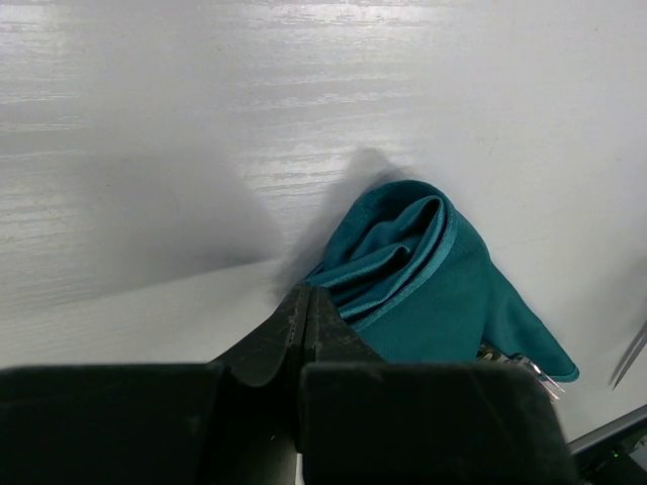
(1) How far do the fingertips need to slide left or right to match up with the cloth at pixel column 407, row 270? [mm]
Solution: right by 37
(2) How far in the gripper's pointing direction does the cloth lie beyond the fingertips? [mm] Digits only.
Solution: 7
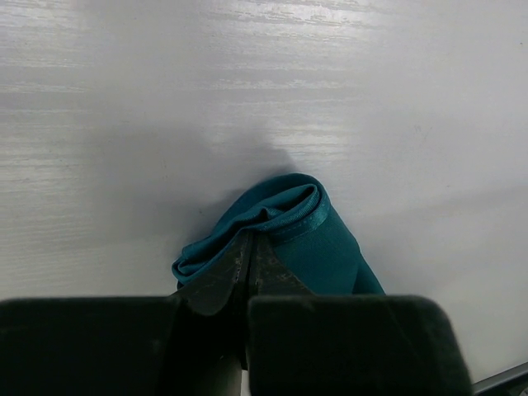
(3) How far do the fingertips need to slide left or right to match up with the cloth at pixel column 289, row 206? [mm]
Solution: right by 17
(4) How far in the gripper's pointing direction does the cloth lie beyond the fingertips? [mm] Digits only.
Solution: 12
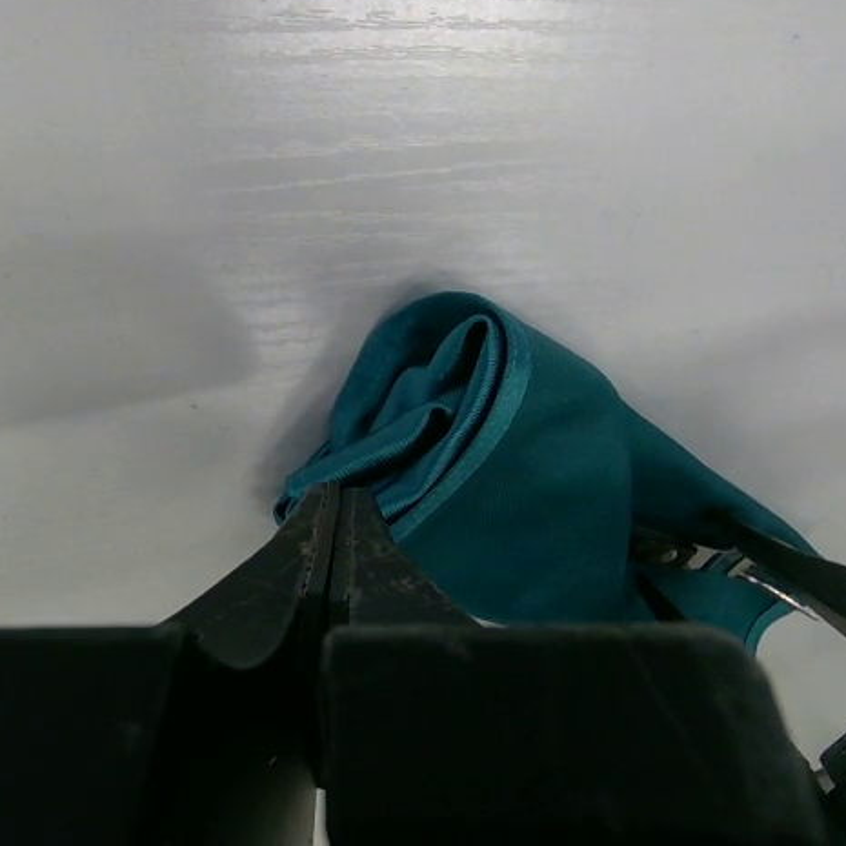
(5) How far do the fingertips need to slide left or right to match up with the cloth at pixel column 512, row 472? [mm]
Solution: right by 46
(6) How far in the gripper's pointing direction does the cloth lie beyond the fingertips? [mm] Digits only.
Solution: 32
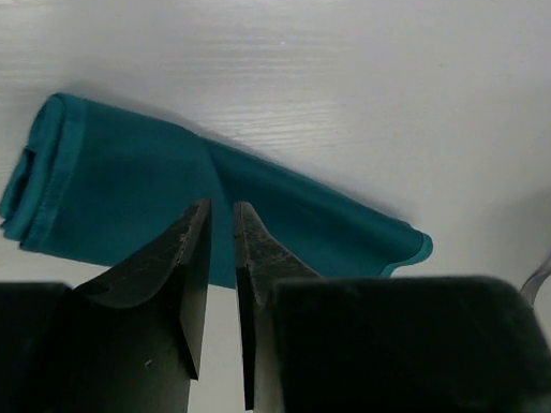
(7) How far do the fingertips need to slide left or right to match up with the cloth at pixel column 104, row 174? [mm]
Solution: left by 54
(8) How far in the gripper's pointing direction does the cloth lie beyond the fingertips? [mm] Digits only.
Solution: 33
